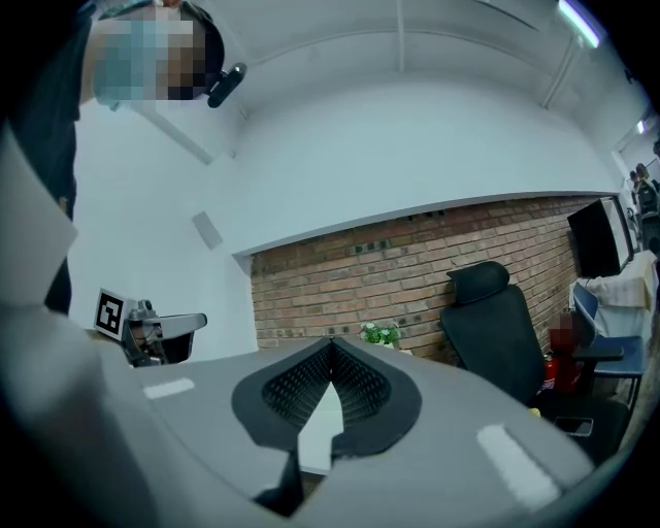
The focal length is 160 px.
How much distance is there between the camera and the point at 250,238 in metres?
0.86

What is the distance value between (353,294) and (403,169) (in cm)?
71.3

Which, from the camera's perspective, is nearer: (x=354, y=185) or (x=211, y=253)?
(x=354, y=185)

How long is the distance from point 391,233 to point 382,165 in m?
0.38

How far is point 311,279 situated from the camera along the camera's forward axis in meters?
0.88

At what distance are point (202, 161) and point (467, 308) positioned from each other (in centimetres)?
174.0

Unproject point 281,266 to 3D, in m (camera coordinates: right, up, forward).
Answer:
(-0.325, -0.037, 0.942)

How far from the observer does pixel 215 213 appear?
0.85 meters

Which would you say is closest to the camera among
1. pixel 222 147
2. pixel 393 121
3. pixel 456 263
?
pixel 456 263

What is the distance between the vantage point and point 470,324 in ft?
1.55

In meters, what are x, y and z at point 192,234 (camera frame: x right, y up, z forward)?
(-0.844, 0.156, 0.740)

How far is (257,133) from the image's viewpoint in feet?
3.63

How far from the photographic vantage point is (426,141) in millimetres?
706

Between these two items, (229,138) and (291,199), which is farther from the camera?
(229,138)

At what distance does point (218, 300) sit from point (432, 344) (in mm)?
1182

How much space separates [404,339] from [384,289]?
279 millimetres

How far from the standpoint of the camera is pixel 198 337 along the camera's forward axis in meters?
0.61

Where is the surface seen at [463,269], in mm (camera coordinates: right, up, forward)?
(603, -42, 596)

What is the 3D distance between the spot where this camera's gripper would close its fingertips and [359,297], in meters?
0.71

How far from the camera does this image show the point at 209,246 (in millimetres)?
849

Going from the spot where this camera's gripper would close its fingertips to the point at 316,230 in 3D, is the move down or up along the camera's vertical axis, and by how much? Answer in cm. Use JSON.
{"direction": "up", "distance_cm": 20.7}

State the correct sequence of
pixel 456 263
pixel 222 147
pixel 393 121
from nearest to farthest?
pixel 456 263 → pixel 393 121 → pixel 222 147

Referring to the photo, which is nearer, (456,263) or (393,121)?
(456,263)

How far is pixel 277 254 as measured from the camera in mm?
966

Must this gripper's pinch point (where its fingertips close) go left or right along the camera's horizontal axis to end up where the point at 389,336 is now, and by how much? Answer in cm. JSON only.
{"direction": "right", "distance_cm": 26.2}

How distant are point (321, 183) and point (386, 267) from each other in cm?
57.9

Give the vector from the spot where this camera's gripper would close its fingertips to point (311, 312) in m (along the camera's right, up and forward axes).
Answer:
(-0.110, -0.238, 0.729)
